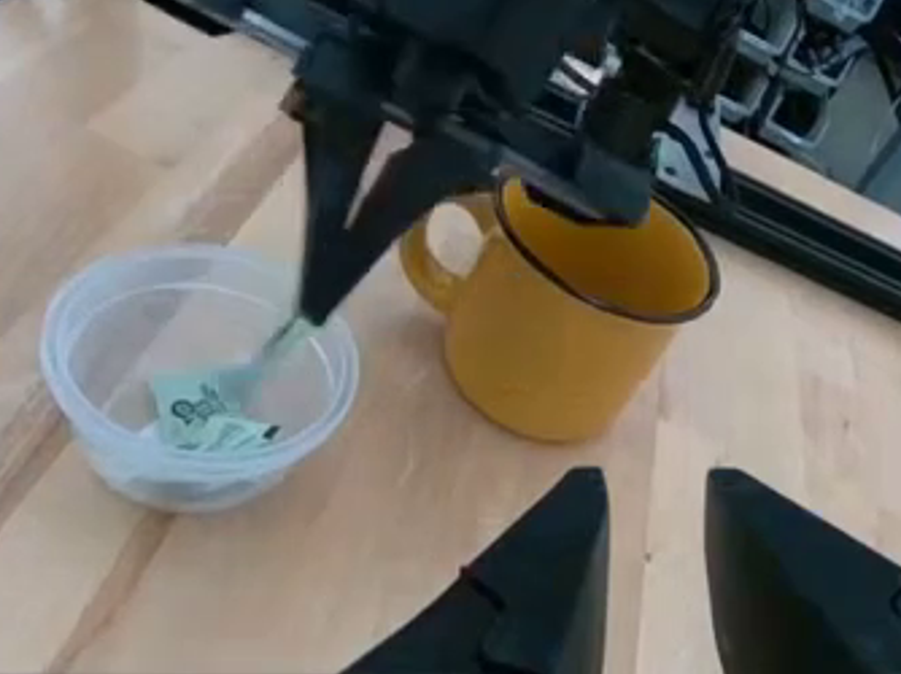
The along-axis distance from the fingertips to the amber mug works out to twenty-four centimetres.
Centering the tool tip on the amber mug calls for a sideways translation of one centimetre to the left.
